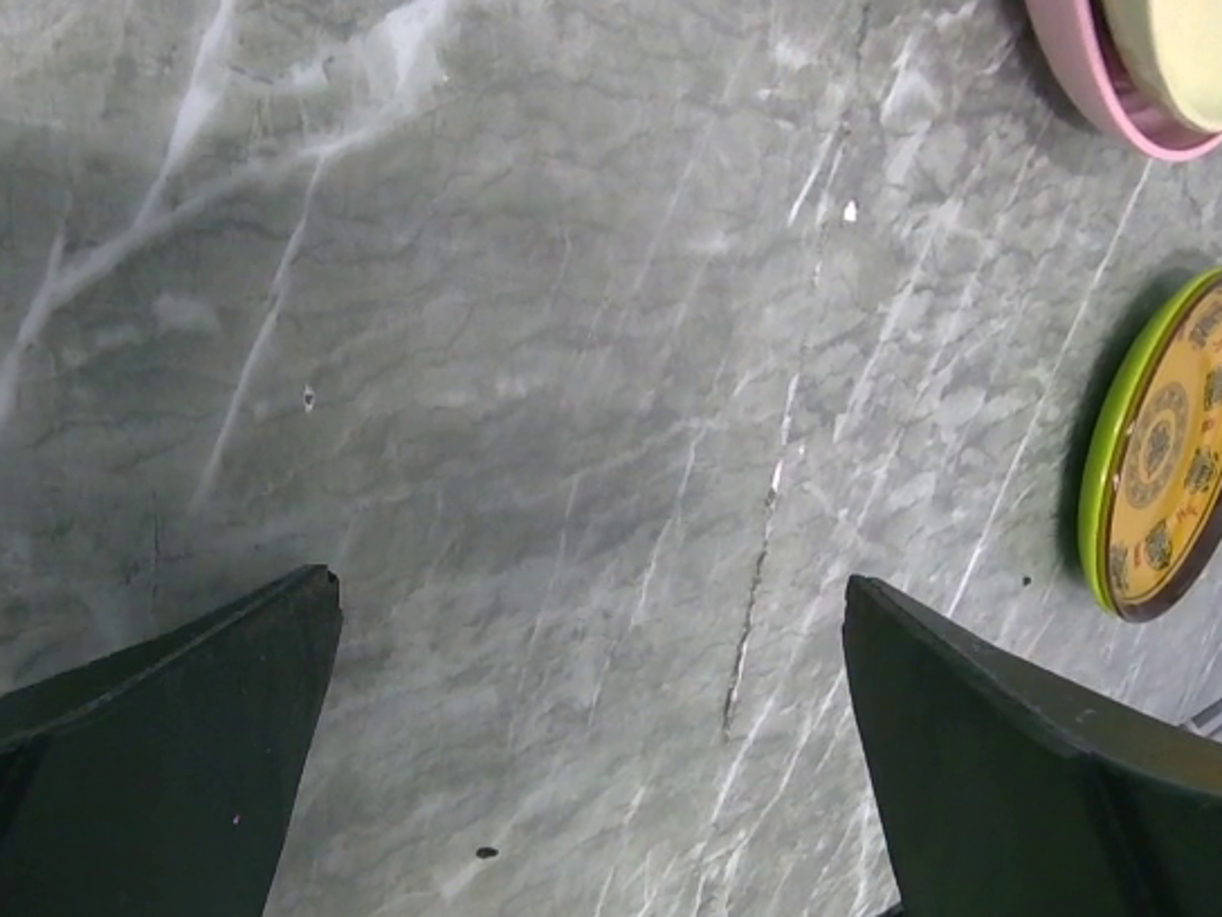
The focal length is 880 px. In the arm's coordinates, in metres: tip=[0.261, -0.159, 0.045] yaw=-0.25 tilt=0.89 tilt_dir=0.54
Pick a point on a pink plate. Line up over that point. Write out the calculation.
Pink plate: at (1074, 55)
Spot straight below the gripper: (477, 534)
Gap right in the picture ≈ 0.161 m
Gap up in the picture ≈ 0.102 m
Picture right, in the arm's axes = (cos(yaw), sin(yaw)) = (cos(-0.25), sin(-0.25)) = (0.969, -0.247)
Picture up, in the arm's axes = (-sin(yaw), cos(yaw)) = (0.247, 0.969)
Move = gap right × picture right + gap up × picture up = 0.161 × (0.969, -0.247) + 0.102 × (0.247, 0.969) = (0.181, 0.059) m
Goal = tip + move = (0.261, -0.159) + (0.181, 0.059) = (0.442, -0.100) m
Length of the move = √(0.181² + 0.059²) = 0.190 m
Lined up before moving (within 0.02 m)? 0.190 ≥ 0.02, so no
